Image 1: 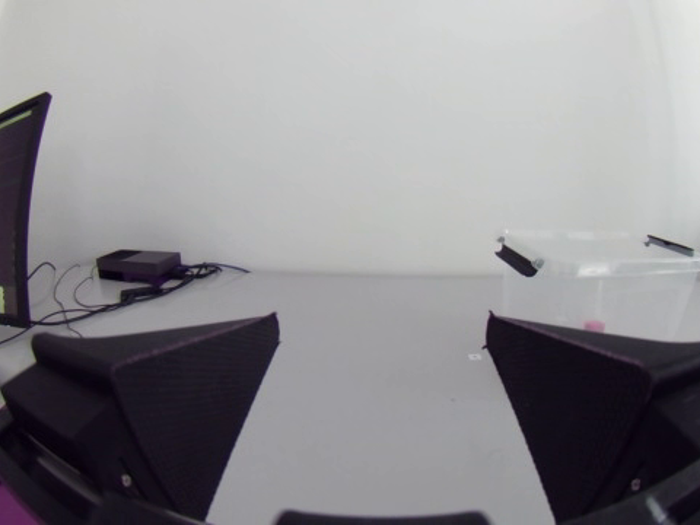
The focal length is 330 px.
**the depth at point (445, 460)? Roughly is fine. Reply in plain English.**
The camera is 0.26 metres from point (445, 460).

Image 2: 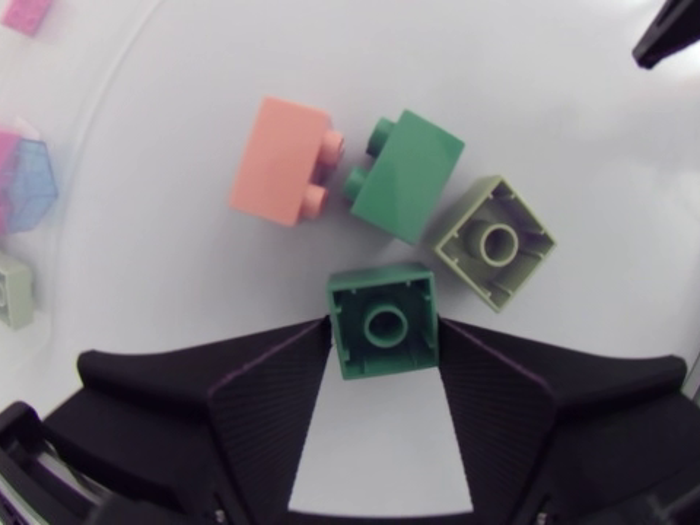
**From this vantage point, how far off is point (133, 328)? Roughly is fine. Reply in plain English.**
0.12 metres or so.

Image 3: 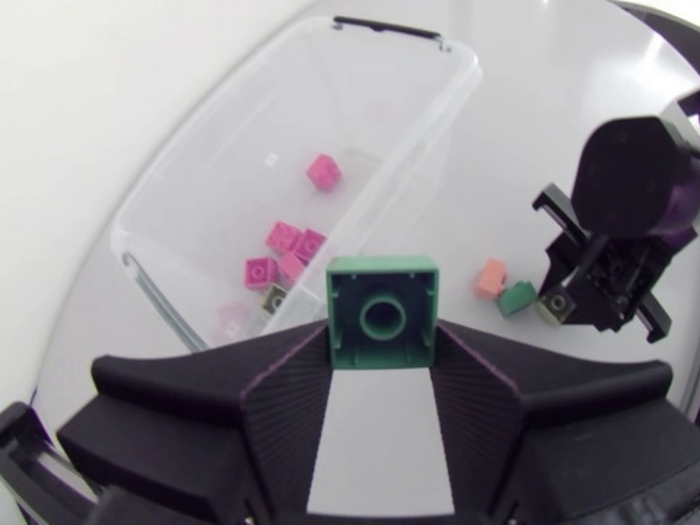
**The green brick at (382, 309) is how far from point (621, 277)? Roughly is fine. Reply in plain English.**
About 0.16 metres, straight-line.

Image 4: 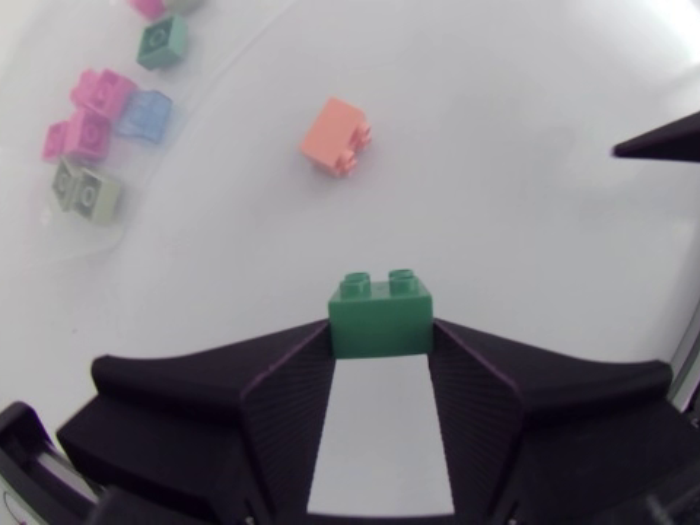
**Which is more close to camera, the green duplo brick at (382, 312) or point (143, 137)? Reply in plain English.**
Looks like the green duplo brick at (382, 312).

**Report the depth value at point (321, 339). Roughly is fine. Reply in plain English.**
0.09 metres, roughly.

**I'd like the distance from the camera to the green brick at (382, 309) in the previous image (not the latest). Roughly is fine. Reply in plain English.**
Roughly 0.10 metres.

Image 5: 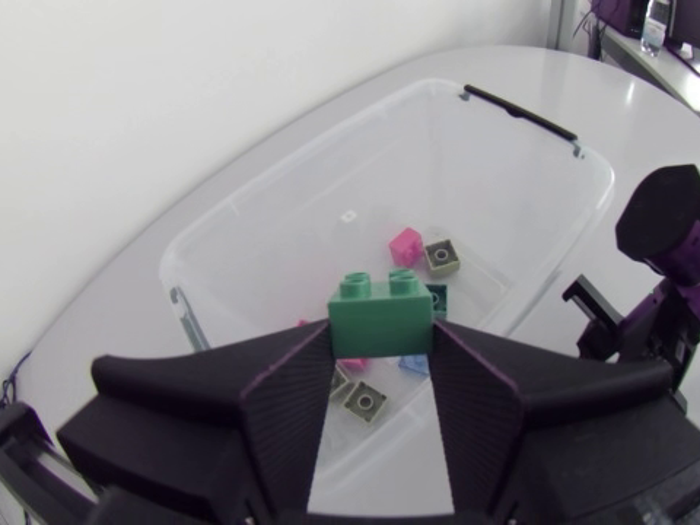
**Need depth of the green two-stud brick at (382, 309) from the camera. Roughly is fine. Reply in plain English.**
I'd say 0.10 metres.

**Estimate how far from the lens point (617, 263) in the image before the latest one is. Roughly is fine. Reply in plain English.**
Around 0.16 metres.

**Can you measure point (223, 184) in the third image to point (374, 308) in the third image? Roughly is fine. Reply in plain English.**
I'd say 0.25 metres.

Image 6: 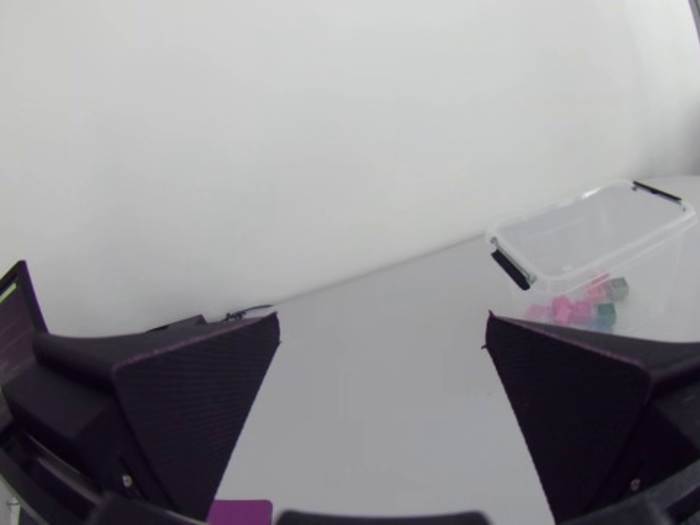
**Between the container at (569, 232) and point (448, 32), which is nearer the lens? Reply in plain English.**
The container at (569, 232) is in front.

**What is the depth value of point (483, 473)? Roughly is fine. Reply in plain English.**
0.30 metres or so.

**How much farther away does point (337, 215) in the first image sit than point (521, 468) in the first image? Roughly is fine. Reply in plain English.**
About 0.55 metres further away.

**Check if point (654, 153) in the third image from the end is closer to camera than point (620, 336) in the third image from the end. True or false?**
True.

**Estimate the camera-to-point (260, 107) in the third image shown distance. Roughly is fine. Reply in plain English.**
It's about 0.28 metres away.

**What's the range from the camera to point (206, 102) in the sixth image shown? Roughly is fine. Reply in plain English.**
Approximately 0.66 metres.

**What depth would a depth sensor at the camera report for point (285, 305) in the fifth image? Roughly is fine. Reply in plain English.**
About 0.31 metres.

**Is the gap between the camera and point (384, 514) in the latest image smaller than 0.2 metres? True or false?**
False.

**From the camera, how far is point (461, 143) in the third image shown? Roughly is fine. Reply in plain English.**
0.37 metres from the camera.

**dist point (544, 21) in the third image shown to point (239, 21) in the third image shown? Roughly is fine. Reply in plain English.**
approx 0.60 metres

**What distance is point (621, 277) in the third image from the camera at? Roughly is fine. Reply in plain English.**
It's roughly 0.15 metres from the lens.

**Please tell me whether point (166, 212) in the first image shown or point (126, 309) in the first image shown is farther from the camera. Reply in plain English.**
That would be point (166, 212) in the first image shown.

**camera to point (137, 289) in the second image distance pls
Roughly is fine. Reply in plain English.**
Looks like 0.12 metres.

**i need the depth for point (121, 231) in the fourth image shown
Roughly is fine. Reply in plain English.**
Depth: 0.19 metres.

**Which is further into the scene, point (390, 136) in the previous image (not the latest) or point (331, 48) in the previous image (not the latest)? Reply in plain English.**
Point (331, 48) in the previous image (not the latest) is deeper.

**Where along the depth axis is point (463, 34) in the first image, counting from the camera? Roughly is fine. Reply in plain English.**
Maybe 0.62 metres.

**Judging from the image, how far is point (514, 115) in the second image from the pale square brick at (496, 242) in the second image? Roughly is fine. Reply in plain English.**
Roughly 0.05 metres.

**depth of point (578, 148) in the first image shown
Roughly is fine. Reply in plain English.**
Around 0.67 metres.

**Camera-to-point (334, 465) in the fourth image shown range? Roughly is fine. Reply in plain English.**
Looks like 0.19 metres.

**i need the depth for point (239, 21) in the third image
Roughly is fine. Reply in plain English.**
That's 0.50 metres.

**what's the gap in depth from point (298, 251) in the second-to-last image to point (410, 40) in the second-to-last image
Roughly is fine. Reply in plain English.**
Point (410, 40) in the second-to-last image is 0.33 metres farther back.

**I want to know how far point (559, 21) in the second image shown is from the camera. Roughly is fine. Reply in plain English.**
Roughly 0.10 metres.

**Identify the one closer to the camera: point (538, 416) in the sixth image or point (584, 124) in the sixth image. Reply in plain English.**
The nearer one is point (538, 416) in the sixth image.

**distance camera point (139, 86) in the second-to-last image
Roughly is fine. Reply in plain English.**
0.36 metres, roughly.

